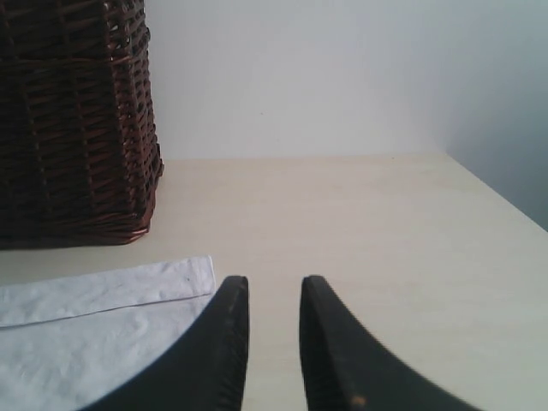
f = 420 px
Along the gripper's pointing direction, the basket at <80, 162> lies ahead of the fingertips by 31 cm.
Lining my fingers up with the basket at <80, 162> takes a sideways move of 19 cm left.
